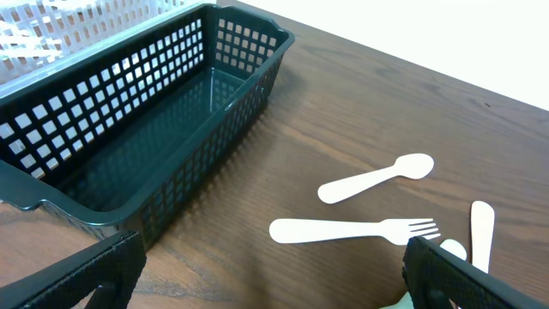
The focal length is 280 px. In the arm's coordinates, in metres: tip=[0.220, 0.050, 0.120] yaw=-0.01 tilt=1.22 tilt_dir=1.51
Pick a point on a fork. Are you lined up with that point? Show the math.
Fork: pixel (352, 231)
Spot straight below the gripper: below the picture
Gap right in the picture ≈ 0.093 m
Gap up in the picture ≈ 0.091 m
Picture right, in the arm's axes = (cos(yaw), sin(yaw)) = (cos(-0.01), sin(-0.01)) = (1.000, -0.010)
Picture up, in the arm's axes = (-sin(yaw), cos(yaw)) = (0.010, 1.000)
Move = gap right * picture right + gap up * picture up = 0.093 * (1.000, -0.010) + 0.091 * (0.010, 1.000) = (0.094, 0.090) m
Goal = tip + move = (0.220, 0.050) + (0.094, 0.090) = (0.314, 0.140) m
Length of the move = sqrt(0.094^2 + 0.090^2) = 0.130 m
Lined up (within 0.02 m)? 0.130 >= 0.02, so no
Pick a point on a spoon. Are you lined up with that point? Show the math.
Spoon: pixel (377, 178)
Spot straight below the gripper: below the picture
Gap right in the picture ≈ 0.136 m
Gap up in the picture ≈ 0.158 m
Picture right, in the arm's axes = (cos(yaw), sin(yaw)) = (cos(-0.01), sin(-0.01)) = (1.000, -0.010)
Picture up, in the arm's axes = (-sin(yaw), cos(yaw)) = (0.010, 1.000)
Move = gap right * picture right + gap up * picture up = 0.136 * (1.000, -0.010) + 0.158 * (0.010, 1.000) = (0.138, 0.157) m
Goal = tip + move = (0.220, 0.050) + (0.138, 0.157) = (0.358, 0.207) m
Length of the move = sqrt(0.138^2 + 0.157^2) = 0.209 m
Lined up (within 0.02 m)? 0.209 >= 0.02, so no
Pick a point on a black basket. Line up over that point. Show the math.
Black basket: pixel (147, 112)
Spot straight below the gripper: below the picture
Gap right in the picture ≈ -0.127 m
Gap up in the picture ≈ 0.209 m
Picture right, in the arm's axes = (cos(yaw), sin(yaw)) = (cos(-0.01), sin(-0.01)) = (1.000, -0.010)
Picture up, in the arm's axes = (-sin(yaw), cos(yaw)) = (0.010, 1.000)
Move = gap right * picture right + gap up * picture up = -0.127 * (1.000, -0.010) + 0.209 * (0.010, 1.000) = (-0.125, 0.210) m
Goal = tip + move = (0.220, 0.050) + (-0.125, 0.210) = (0.095, 0.260) m
Length of the move = sqrt((-0.125)^2 + 0.210^2) = 0.244 m
Lined up before the move (within 0.02 m)? 0.244 >= 0.02, so no
